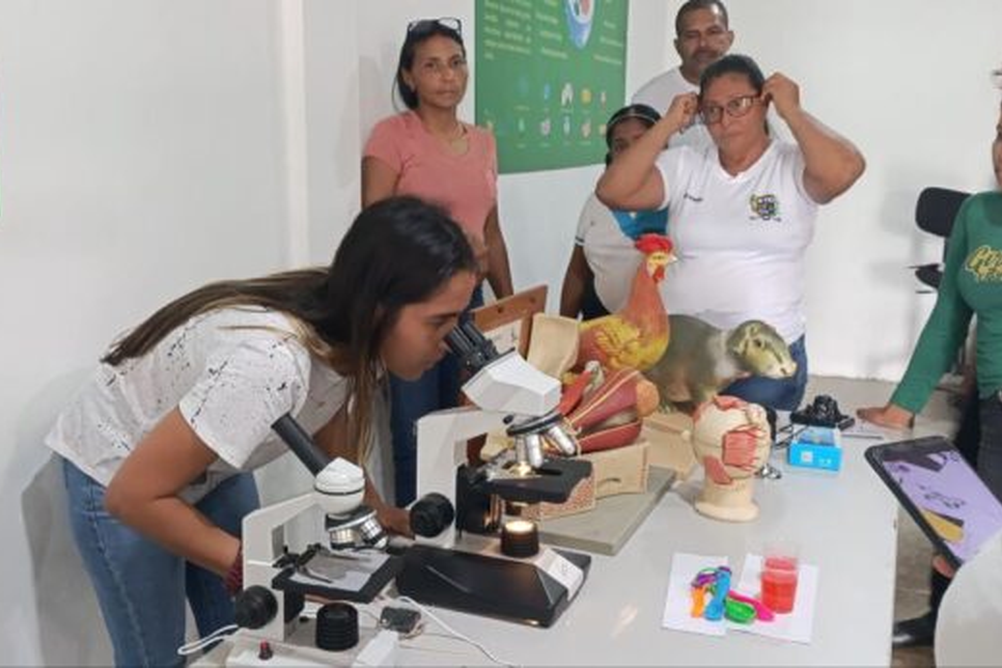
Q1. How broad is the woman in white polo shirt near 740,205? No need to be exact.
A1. 0.5 m

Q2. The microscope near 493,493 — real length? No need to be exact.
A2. 0.4 m

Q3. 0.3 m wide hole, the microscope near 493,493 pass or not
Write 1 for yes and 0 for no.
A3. 1

